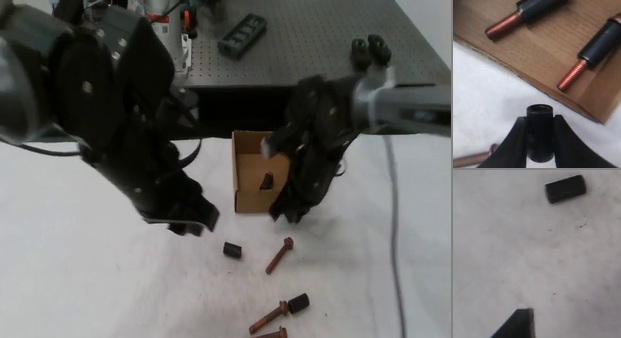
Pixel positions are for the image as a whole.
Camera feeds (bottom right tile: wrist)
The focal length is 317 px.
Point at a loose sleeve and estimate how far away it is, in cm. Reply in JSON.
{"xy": [564, 188], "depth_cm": 27.1}
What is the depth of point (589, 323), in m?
0.275
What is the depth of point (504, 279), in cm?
26.8
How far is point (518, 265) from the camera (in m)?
0.271
